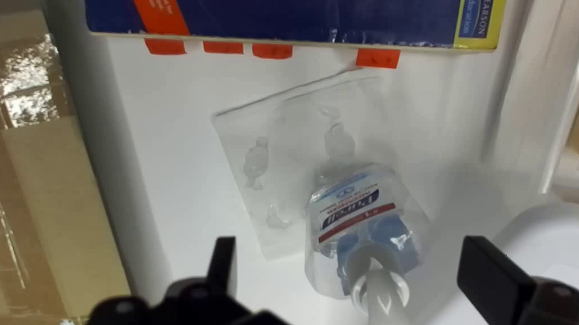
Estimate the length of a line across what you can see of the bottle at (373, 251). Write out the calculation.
True size ≈ 6.5 cm
Opposite edges: (307, 243), (422, 257)
Size in the image = sqrt((422 - 307)^2 + (257 - 243)^2) = 116 px
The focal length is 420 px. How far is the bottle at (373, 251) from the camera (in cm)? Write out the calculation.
Depth = focal length * true size / size in the image = 420 * 6.5 / 116 = 23.5 cm
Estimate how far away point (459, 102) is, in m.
0.29
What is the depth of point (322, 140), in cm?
30.6
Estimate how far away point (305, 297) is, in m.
0.36
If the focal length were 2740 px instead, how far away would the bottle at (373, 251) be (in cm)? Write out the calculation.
Depth = focal length * true size / size in the image = 2740 * 6.5 / 116 = 153.5 cm
